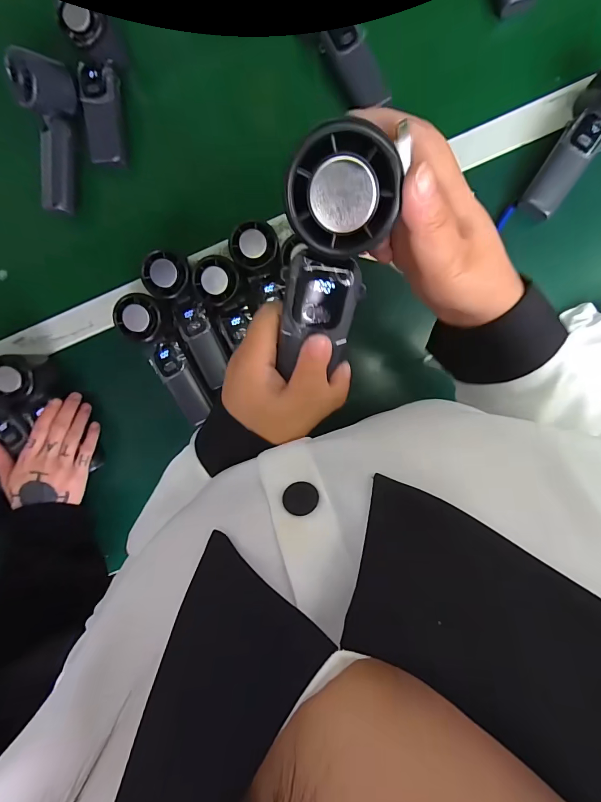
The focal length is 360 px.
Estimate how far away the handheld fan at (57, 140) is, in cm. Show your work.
Endpoints: (28, 49), (72, 215)
Real size: about 20.2 cm
Apparent size = sqrt((72 - 28)^2 + (215 - 49)^2) = 172 px
Depth = focal length * real size / apparent size = 360 * 20.2 / 172 = 42.3 cm
